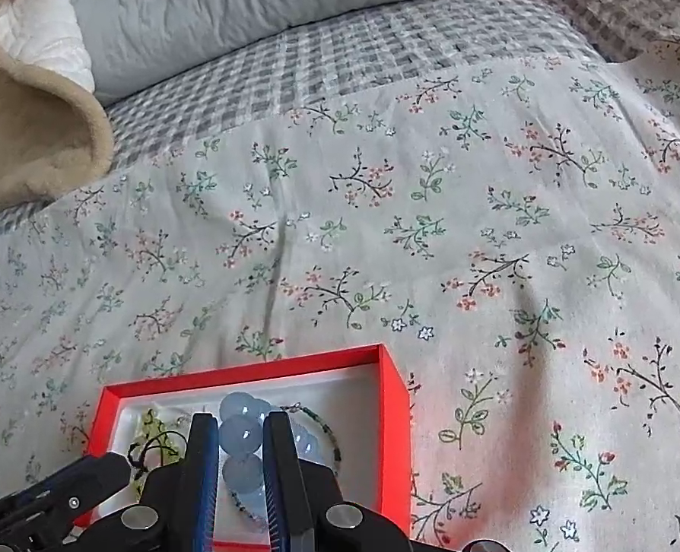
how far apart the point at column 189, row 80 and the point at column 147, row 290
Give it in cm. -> 38.3 centimetres.
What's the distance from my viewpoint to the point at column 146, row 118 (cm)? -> 56.5 centimetres.
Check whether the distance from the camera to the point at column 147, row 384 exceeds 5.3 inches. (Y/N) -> Y.
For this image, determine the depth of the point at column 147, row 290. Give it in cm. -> 41.1 centimetres.
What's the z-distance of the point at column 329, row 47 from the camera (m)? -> 0.540 metres.
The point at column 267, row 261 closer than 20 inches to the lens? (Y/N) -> Y.
